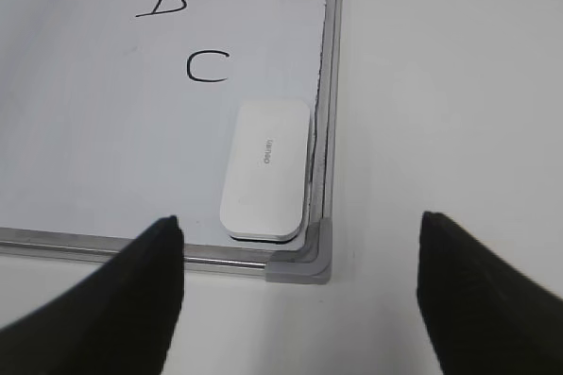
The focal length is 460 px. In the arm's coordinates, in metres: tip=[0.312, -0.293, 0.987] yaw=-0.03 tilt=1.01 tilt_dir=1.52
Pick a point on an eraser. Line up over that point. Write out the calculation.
Eraser: at (265, 170)
Where the gripper would land: (282, 372)
Error right in the picture ≈ -0.014 m
Error up in the picture ≈ 0.141 m
Picture right, in the arm's axes = (cos(yaw), sin(yaw)) = (cos(-0.03), sin(-0.03)) = (1.000, -0.030)
Picture up, in the arm's axes = (-sin(yaw), cos(yaw)) = (0.030, 1.000)
Move = error right * picture right + error up * picture up = -0.014 * (1.000, -0.030) + 0.141 * (0.030, 1.000) = (-0.010, 0.141) m
New position = tip + move = (0.312, -0.293) + (-0.010, 0.141) = (0.302, -0.152) m
Length of the move = sqrt((-0.010)^2 + 0.141^2) = 0.141 m
Lined up already (within 0.02 m)? 0.141 >= 0.02, so no
